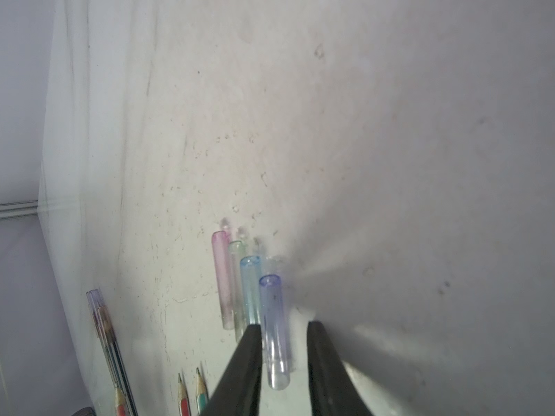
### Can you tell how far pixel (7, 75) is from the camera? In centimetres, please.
34.0

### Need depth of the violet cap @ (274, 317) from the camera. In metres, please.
0.106

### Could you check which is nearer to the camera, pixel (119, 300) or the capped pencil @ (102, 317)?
pixel (119, 300)

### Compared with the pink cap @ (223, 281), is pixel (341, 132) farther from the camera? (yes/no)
No

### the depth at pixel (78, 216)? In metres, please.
0.342

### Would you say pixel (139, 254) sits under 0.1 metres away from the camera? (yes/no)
No

